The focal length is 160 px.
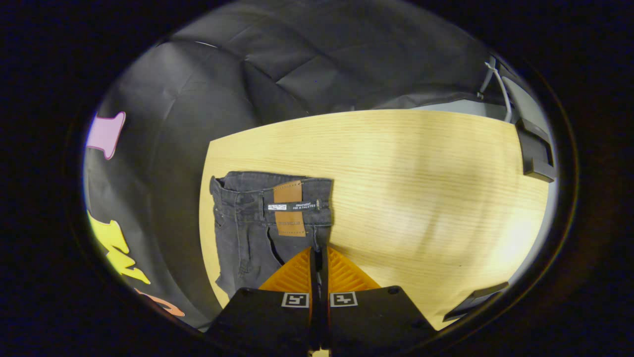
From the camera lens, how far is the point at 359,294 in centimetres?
6.0

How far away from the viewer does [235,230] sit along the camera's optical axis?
0.224 metres

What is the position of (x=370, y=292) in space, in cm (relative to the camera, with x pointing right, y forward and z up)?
(2.7, 6.1, -6.6)

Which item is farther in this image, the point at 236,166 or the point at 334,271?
the point at 236,166

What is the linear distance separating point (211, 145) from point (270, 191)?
434 millimetres

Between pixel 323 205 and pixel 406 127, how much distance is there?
0.114 meters

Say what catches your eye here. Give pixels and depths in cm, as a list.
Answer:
- black cloth wall (297,65): 47.9 cm
- pale wooden table (421,198): 10.6 cm
- waist (275,191): 18.1 cm

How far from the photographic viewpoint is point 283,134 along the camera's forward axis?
0.678 ft

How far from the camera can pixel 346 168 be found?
5.73 inches

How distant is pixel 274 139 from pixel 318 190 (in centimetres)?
12.3

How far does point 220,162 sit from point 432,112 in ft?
1.424

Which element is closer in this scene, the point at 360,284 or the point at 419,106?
the point at 360,284

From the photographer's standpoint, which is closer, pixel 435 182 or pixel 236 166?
pixel 435 182

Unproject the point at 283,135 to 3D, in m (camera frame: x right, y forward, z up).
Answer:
(-0.049, 0.206, 0.074)

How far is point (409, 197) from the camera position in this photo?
0.111 metres

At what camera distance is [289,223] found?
162mm

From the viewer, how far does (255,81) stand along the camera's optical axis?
49.2 cm

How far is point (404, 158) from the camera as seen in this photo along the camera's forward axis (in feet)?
0.383
